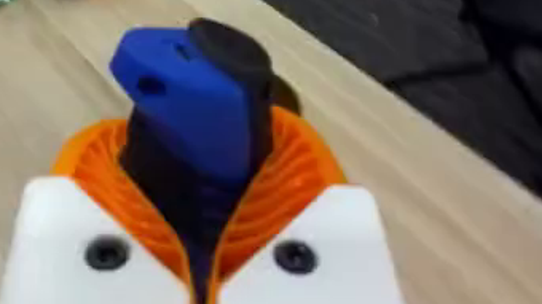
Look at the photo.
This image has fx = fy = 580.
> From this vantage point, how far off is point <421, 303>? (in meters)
0.638 m
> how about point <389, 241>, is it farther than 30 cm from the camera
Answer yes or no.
yes
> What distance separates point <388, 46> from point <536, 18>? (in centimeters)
73.8 cm
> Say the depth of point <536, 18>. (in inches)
57.8 in
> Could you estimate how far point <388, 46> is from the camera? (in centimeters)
217.5 cm
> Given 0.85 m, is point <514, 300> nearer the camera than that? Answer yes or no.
yes
